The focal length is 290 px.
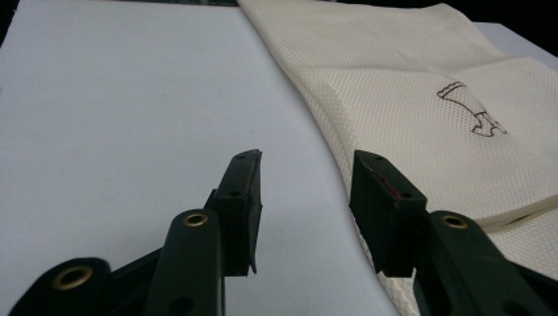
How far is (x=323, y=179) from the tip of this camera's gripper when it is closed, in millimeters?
101

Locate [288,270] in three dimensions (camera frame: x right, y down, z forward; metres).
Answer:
(0.006, 0.065, 0.164)

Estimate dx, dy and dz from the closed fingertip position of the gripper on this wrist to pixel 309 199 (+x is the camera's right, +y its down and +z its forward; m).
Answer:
(0.012, 0.021, 0.084)

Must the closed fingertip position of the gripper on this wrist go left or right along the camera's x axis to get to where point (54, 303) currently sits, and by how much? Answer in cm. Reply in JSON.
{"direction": "left", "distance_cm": 4.8}

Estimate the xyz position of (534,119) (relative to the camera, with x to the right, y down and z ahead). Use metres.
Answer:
(0.294, -0.045, 0.325)

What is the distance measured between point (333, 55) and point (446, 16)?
29.5 cm

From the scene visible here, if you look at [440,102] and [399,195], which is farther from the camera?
[440,102]

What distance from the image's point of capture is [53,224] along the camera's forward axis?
0.152 m

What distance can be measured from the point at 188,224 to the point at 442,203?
0.206 meters

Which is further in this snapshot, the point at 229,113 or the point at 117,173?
the point at 229,113

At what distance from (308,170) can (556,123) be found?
0.324m

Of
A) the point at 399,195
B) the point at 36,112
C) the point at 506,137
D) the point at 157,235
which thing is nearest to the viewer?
the point at 399,195

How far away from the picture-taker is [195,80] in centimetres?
25.2

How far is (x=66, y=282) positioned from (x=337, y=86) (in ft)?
0.816

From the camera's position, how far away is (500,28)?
51.5cm

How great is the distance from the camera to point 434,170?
235 millimetres

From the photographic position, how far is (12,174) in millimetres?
164

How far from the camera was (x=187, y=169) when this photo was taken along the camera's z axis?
192 millimetres

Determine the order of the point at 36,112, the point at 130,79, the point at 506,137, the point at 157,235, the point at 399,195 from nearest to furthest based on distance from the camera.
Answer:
the point at 399,195, the point at 157,235, the point at 36,112, the point at 130,79, the point at 506,137

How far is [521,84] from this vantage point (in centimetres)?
37.7

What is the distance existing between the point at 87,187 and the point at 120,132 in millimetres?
47

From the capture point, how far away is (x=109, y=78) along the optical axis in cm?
23.2

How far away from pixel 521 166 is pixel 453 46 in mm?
234

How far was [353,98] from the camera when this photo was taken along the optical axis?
26.5 cm

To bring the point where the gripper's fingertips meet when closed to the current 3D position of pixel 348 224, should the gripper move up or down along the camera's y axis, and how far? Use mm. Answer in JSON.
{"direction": "down", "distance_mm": 37}

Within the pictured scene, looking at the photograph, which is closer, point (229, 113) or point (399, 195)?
point (399, 195)

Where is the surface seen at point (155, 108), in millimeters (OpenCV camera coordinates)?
(-95, -38, 221)
